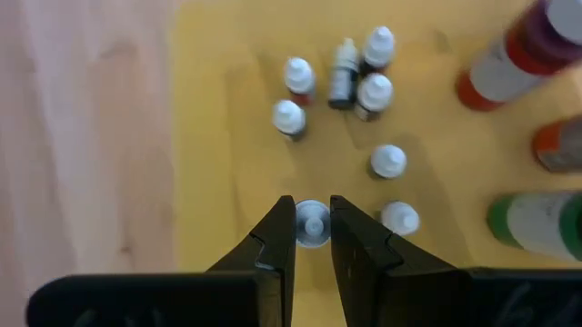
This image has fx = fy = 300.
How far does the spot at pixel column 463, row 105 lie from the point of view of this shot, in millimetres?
197
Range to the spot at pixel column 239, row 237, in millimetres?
204
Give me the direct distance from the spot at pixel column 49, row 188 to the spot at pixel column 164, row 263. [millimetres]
113
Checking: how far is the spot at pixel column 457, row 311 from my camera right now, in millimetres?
39
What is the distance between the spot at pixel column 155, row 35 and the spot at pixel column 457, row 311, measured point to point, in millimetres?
265
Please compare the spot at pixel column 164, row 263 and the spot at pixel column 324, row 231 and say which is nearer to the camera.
spot at pixel column 324, row 231
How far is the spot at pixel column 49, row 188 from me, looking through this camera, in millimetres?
229
